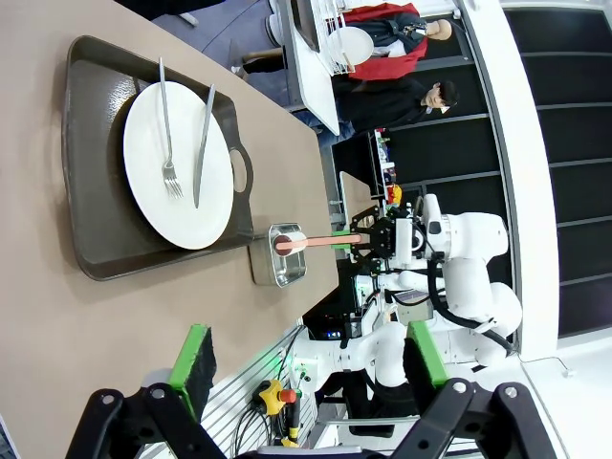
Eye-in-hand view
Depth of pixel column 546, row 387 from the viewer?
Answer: 3100 mm
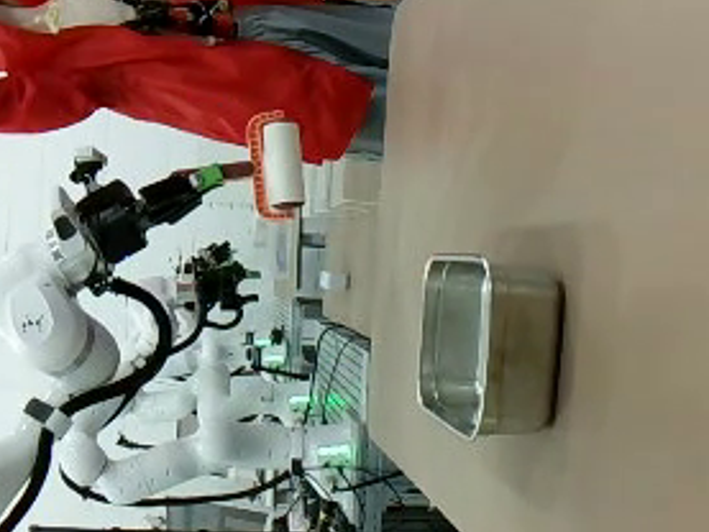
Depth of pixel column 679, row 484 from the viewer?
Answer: 445 mm
